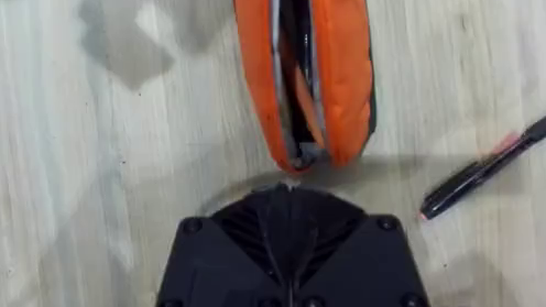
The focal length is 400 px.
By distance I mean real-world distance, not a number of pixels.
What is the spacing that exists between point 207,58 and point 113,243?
0.579 feet

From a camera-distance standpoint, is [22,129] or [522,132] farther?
[22,129]

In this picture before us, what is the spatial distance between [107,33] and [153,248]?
0.607 ft

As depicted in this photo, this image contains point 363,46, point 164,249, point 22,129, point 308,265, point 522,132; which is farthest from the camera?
point 22,129

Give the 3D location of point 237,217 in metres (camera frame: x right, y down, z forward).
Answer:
(-0.015, 0.027, 0.170)

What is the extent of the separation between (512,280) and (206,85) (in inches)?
10.99

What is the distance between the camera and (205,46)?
331 mm

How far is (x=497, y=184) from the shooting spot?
0.959ft

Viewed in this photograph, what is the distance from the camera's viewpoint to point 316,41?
225mm

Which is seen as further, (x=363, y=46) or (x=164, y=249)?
(x=164, y=249)

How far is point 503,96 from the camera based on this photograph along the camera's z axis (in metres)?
0.291

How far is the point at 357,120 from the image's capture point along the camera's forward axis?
0.813ft

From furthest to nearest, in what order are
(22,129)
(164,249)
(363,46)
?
(22,129) → (164,249) → (363,46)

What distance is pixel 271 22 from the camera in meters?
0.223

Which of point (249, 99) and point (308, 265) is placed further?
point (249, 99)

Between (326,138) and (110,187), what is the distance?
20.3cm

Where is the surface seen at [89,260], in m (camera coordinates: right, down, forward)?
(-0.159, 0.093, 0.353)

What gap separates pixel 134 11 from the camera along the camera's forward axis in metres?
0.341

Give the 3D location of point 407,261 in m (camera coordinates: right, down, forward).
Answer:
(0.049, 0.039, 0.143)

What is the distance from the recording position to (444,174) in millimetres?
299

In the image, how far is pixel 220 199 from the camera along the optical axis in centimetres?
33.1

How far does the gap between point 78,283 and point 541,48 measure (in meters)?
0.416

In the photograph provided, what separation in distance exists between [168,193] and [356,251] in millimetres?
224
